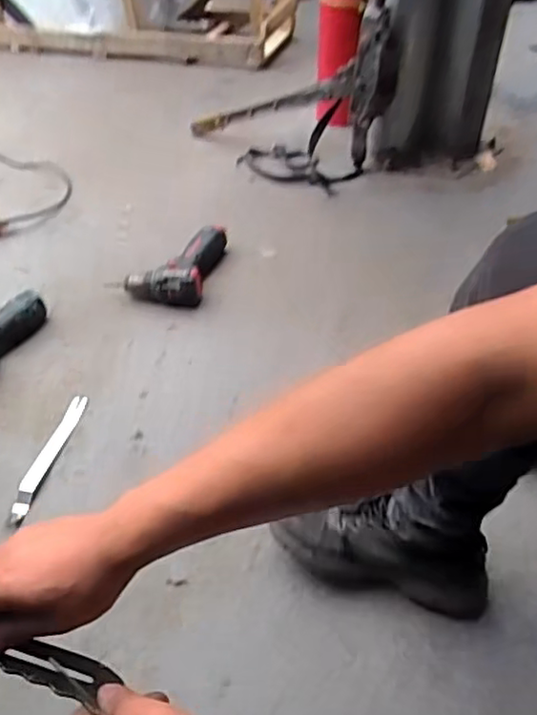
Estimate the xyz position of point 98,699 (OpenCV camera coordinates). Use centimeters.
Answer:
(-11.1, 22.2, 38.8)

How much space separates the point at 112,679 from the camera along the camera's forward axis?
0.41 metres

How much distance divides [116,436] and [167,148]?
2.844ft

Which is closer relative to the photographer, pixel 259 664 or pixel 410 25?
pixel 259 664

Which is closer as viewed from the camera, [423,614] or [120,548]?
[120,548]

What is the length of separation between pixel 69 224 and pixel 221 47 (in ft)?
2.90

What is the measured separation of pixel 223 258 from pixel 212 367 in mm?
288

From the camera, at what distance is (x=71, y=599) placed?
0.37 meters

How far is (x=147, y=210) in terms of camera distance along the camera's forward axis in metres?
1.36

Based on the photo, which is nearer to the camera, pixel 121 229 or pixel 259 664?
pixel 259 664

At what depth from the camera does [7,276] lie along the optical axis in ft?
4.00

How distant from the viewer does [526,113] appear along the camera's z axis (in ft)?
5.42

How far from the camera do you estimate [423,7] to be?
129.0 cm

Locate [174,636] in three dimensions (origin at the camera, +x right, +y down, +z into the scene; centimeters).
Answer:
(-11.1, 32.8, 71.1)

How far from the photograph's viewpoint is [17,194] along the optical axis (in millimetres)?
1464

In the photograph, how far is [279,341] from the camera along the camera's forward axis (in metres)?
1.10

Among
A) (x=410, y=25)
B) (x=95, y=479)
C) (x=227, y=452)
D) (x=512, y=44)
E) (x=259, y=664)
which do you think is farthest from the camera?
(x=512, y=44)

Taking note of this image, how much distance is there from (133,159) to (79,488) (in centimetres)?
90.2

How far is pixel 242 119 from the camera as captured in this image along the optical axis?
5.063 feet

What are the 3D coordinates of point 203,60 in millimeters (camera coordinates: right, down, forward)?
(-194, -848, 1955)

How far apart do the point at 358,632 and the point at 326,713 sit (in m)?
0.10

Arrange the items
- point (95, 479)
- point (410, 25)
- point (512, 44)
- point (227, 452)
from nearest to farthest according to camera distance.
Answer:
point (227, 452), point (95, 479), point (410, 25), point (512, 44)

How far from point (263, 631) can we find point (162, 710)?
0.38 meters
